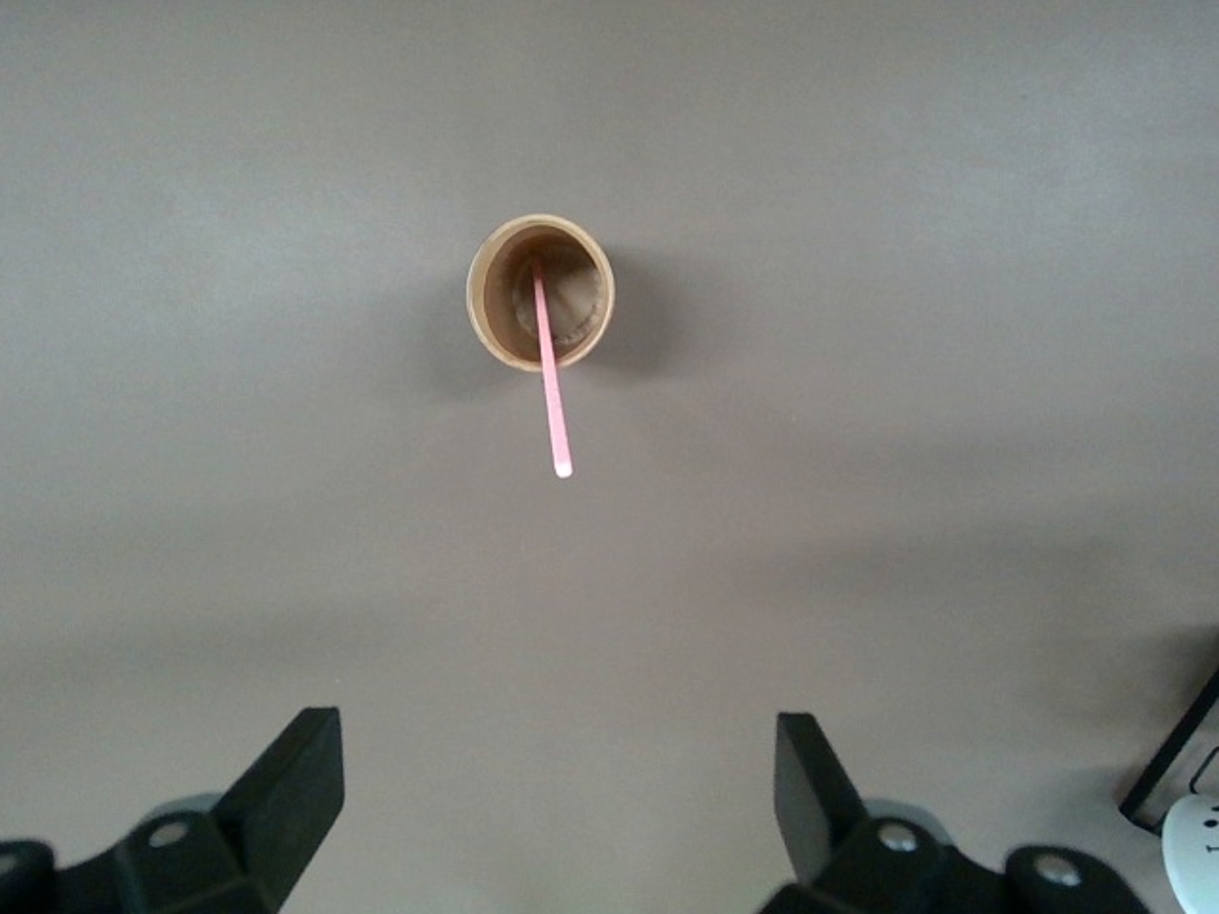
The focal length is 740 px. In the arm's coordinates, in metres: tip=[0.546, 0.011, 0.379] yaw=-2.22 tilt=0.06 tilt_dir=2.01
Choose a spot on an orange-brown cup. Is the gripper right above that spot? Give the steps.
Orange-brown cup: pixel (574, 305)
Going straight down, the gripper lands at: (608, 453)
Error right in the image ≈ -0.022 m
Error up in the image ≈ 0.106 m
Image right, in the arm's axes = (cos(yaw), sin(yaw)) = (cos(-2.22), sin(-2.22)) = (-0.605, -0.797)
Image up, in the arm's axes = (-sin(yaw), cos(yaw)) = (0.797, -0.605)
Move = error right · image right + error up · image up = -0.022 · (-0.605, -0.797) + 0.106 · (0.797, -0.605) = (0.098, -0.047) m
New position = tip + move = (0.546, 0.011) + (0.098, -0.047) = (0.644, -0.036) m
Length of the move = √(0.098² + (-0.047)²) = 0.109 m
Lined up (within 0.02 m)? 0.109 ≥ 0.02, so no
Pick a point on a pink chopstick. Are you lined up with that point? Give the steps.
Pink chopstick: pixel (549, 381)
Going straight down, the gripper lands at: (608, 453)
Error right in the image ≈ -0.026 m
Error up in the image ≈ 0.062 m
Image right, in the arm's axes = (cos(yaw), sin(yaw)) = (cos(-2.22), sin(-2.22)) = (-0.605, -0.797)
Image up, in the arm's axes = (-sin(yaw), cos(yaw)) = (0.797, -0.605)
Move = error right · image right + error up · image up = -0.026 · (-0.605, -0.797) + 0.062 · (0.797, -0.605) = (0.065, -0.017) m
New position = tip + move = (0.546, 0.011) + (0.065, -0.017) = (0.611, -0.006) m
Length of the move = √(0.065² + (-0.017)²) = 0.067 m
Lined up (within 0.02 m)? 0.067 ≥ 0.02, so no
